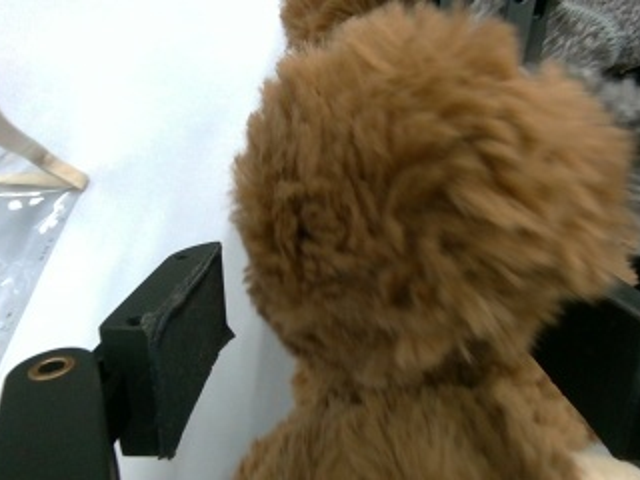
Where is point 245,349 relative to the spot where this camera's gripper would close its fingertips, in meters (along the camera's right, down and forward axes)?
(-0.050, 0.046, 0.103)

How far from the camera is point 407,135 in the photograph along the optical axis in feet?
0.23

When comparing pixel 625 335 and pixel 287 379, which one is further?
pixel 287 379

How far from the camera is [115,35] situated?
0.34 metres

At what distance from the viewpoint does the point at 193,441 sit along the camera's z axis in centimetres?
19.4

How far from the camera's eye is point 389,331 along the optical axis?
0.08 meters

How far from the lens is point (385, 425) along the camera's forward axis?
8.2 centimetres

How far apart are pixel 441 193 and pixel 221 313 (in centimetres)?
6.0

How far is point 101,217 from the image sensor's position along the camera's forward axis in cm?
25.6

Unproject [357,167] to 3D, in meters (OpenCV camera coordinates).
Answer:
(0.006, -0.012, 0.073)

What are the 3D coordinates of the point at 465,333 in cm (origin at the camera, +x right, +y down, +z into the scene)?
(2.5, 1.6, 7.3)

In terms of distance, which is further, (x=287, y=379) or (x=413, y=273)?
(x=287, y=379)

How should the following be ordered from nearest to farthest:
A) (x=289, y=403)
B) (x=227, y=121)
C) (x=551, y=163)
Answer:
(x=551, y=163) → (x=289, y=403) → (x=227, y=121)

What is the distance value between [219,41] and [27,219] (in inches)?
7.55

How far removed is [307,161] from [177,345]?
0.130ft

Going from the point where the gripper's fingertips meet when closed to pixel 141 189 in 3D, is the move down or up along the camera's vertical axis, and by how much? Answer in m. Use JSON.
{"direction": "up", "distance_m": 0.038}

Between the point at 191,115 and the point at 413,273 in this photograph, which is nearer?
the point at 413,273

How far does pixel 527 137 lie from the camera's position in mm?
67

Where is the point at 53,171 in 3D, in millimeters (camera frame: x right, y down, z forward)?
(-152, -39, 251)

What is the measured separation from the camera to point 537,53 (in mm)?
138

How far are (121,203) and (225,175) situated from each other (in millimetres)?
63

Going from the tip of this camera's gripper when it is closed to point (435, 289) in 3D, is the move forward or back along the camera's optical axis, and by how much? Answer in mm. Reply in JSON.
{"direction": "back", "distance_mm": 41}

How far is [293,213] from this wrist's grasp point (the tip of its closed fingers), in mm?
41

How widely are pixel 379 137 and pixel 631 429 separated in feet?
0.21

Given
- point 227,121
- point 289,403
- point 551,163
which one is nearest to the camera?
point 551,163

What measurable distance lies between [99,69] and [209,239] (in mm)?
177

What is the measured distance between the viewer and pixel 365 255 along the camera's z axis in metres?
0.07
